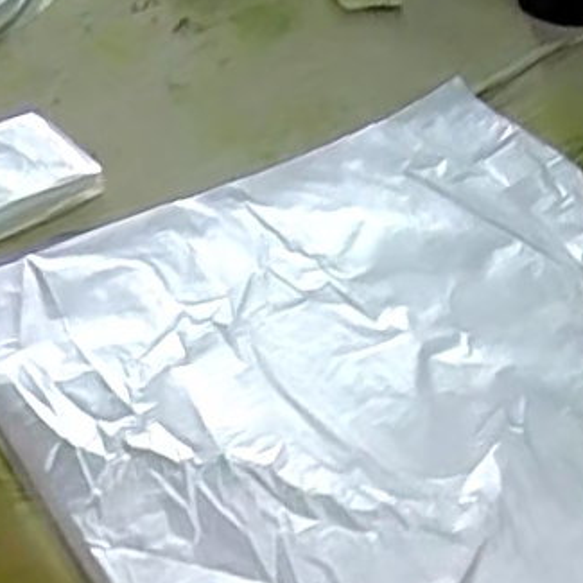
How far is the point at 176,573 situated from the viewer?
35.5cm

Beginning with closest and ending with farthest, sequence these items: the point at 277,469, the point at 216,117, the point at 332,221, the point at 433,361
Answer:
the point at 277,469
the point at 433,361
the point at 332,221
the point at 216,117

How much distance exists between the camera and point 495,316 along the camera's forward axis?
446 millimetres

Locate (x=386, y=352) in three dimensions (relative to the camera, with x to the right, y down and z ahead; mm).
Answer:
(40, 25, 432)

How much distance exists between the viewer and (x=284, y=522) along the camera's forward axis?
0.37 meters

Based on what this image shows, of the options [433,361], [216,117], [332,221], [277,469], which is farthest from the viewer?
[216,117]

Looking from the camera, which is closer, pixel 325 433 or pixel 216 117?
pixel 325 433

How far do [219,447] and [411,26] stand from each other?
14.52 inches

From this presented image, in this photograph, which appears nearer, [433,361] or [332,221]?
[433,361]

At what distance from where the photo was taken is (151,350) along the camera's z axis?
430 millimetres

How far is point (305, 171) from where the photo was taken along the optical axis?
0.51 metres

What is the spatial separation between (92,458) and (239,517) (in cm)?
5.9

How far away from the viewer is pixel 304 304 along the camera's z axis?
45.1cm

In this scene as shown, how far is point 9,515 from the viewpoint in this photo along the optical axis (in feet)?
1.31

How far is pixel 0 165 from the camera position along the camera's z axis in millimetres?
518

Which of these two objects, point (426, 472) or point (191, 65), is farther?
point (191, 65)

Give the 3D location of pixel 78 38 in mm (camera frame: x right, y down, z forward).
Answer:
(-138, -163, 663)

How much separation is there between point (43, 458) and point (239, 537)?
0.08m

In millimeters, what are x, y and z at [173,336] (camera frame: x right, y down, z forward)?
(-49, 19, 437)

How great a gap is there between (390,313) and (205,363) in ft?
0.28

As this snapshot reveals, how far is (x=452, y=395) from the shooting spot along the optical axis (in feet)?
1.37

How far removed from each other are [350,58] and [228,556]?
36.3 cm

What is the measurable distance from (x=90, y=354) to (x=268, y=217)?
0.376ft
